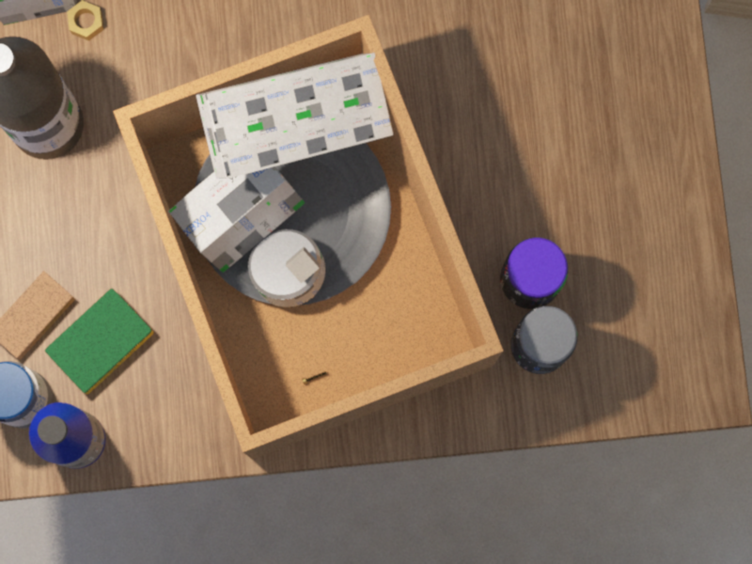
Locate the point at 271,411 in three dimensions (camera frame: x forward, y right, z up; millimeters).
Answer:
(2298, -121, -150)

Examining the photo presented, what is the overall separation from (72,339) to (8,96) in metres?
0.33

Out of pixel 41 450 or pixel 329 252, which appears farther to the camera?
pixel 329 252

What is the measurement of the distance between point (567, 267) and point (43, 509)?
1.07 m

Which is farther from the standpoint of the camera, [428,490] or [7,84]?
[428,490]

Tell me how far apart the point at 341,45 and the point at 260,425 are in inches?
17.60

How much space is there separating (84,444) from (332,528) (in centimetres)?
85.9

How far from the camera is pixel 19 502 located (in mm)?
2964

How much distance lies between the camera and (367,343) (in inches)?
90.92

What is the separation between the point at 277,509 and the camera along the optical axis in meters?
2.96

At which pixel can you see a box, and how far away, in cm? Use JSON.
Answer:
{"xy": [33, 315], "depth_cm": 229.1}

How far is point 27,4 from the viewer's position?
7.551 feet

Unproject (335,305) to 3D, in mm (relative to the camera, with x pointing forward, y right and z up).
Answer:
(2315, -48, -28)

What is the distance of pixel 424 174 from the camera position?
7.109ft

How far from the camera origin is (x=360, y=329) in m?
2.31

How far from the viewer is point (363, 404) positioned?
2.13 m

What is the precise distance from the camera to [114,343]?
2284 mm

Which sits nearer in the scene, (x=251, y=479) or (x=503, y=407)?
(x=503, y=407)
